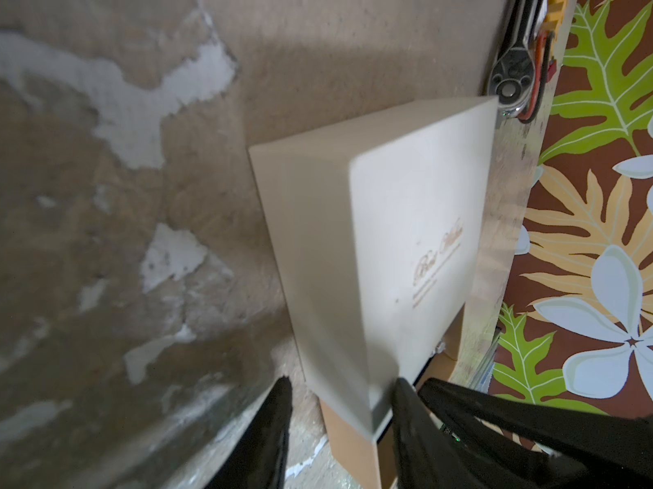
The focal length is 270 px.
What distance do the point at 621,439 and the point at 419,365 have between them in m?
0.073

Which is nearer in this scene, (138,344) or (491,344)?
(138,344)

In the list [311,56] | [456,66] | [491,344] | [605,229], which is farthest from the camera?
[491,344]

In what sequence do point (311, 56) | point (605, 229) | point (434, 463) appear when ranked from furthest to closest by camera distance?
point (605, 229), point (311, 56), point (434, 463)

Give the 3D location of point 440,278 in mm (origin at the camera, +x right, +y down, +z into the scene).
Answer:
(44, 12, 104)

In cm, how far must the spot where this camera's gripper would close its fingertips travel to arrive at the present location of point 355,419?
0.9

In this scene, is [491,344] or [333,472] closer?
[333,472]

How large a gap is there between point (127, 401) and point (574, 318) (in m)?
0.649

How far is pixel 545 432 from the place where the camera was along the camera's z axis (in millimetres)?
100

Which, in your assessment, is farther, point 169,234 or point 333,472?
point 333,472

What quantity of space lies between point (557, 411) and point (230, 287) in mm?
131

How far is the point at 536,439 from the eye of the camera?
0.102 m

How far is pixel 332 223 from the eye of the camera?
0.062m

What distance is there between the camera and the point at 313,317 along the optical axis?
0.087 meters

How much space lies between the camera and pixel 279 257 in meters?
0.087

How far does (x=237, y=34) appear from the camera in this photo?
0.216 ft

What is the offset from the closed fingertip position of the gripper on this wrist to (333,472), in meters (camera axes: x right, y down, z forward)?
(-0.002, 0.072, 0.061)

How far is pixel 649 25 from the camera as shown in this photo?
36.7 cm

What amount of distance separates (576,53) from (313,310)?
24.84 inches

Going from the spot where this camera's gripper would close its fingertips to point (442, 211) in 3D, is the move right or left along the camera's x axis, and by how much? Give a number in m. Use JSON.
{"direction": "right", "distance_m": 0.032}

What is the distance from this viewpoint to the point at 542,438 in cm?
10.0

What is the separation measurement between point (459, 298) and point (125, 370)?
12.8cm

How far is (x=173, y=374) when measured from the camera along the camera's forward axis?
0.076m

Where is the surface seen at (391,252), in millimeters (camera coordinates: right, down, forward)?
(17, 2, 71)

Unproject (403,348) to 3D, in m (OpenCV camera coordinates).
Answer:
(0.026, 0.033, 0.092)

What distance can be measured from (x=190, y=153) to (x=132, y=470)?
7.7cm

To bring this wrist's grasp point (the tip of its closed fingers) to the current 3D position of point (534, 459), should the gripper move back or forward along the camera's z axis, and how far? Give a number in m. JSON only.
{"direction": "forward", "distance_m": 0.030}
